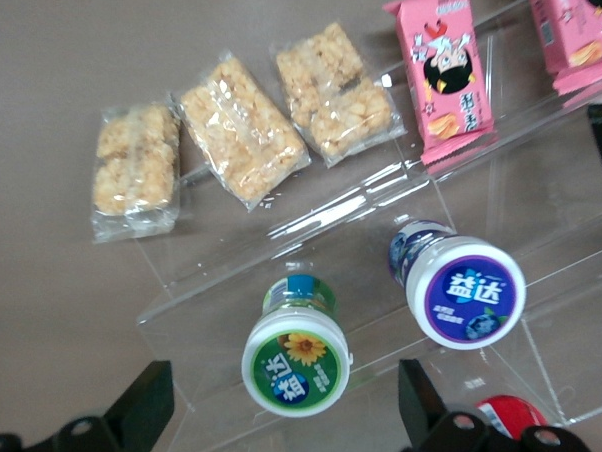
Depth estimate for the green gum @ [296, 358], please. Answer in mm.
189
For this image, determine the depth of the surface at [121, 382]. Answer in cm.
38.1
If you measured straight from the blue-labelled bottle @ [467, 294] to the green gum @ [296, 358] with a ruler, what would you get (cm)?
8.8
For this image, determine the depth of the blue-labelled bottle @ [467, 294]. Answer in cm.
18.1
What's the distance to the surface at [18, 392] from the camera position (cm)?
38.6
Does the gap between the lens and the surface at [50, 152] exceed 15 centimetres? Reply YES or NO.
YES
